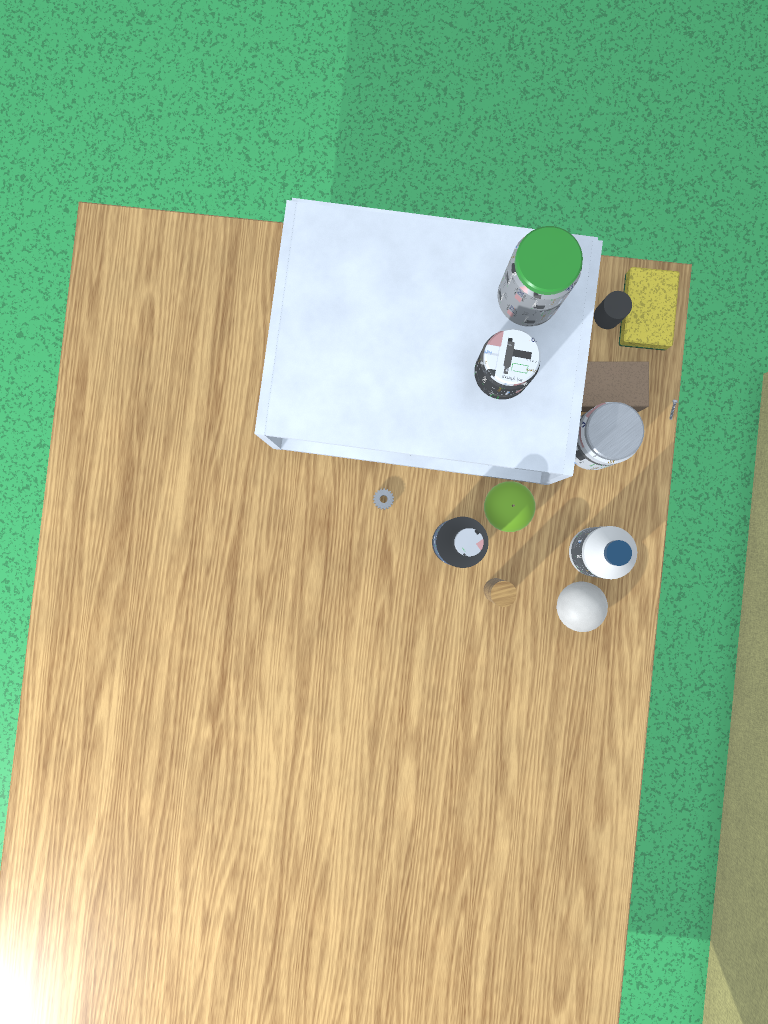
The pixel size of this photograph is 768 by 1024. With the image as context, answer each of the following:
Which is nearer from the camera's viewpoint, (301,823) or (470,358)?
(470,358)

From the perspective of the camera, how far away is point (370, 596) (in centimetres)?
123.3

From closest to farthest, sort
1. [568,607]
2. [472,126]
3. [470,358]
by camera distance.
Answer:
[470,358]
[568,607]
[472,126]

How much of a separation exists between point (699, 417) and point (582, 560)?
0.88 m

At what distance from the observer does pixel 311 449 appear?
1228mm

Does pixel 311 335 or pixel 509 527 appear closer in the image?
pixel 311 335

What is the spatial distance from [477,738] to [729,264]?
120.0 cm

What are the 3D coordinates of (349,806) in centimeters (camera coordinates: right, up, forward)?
(-4.5, -38.3, 122.4)

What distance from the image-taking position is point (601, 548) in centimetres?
111.5

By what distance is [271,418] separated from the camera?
106.8 cm

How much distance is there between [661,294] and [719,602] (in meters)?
0.88

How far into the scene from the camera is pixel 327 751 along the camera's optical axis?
1227 millimetres

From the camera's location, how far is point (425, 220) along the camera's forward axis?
1074 mm

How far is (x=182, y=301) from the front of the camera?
4.092 feet

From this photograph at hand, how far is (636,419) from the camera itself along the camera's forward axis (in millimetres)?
1107

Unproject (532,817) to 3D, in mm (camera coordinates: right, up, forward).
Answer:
(193, -397, 1222)

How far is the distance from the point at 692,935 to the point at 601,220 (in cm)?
144.4
